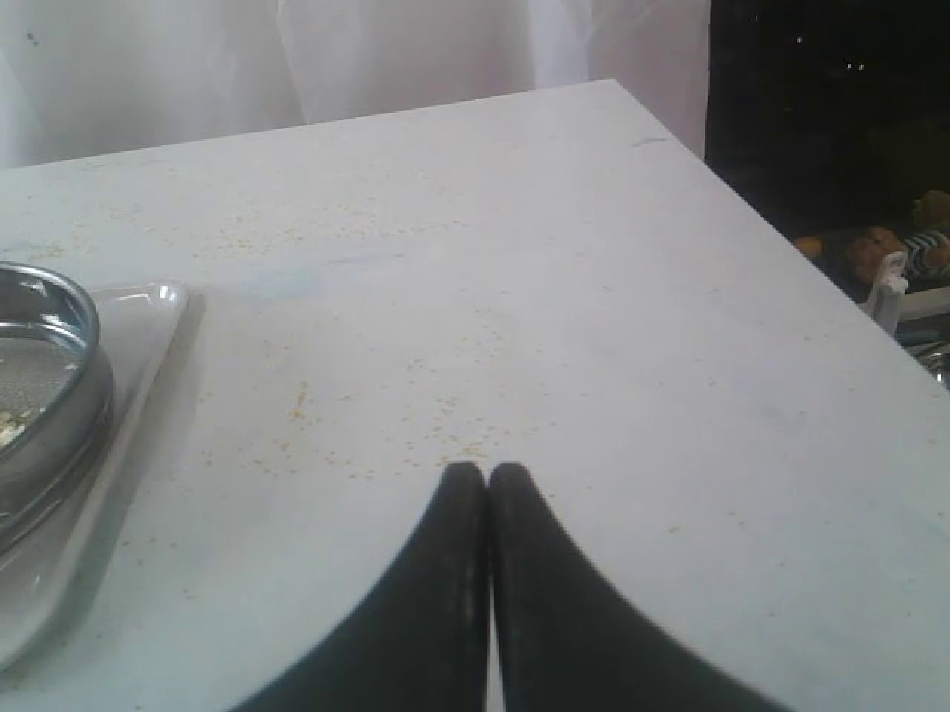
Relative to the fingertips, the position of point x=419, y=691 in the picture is lower.
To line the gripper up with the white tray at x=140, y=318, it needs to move 20.0 cm to the left.
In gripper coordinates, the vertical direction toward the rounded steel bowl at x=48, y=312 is down.
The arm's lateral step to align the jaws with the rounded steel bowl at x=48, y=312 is 22.2 cm to the left.
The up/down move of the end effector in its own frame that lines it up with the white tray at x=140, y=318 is 7.7 cm down.
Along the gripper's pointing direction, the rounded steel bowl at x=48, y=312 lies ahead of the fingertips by 26.8 cm.
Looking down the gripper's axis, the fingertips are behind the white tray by 32.1 cm.
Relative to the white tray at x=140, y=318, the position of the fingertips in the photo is lower.
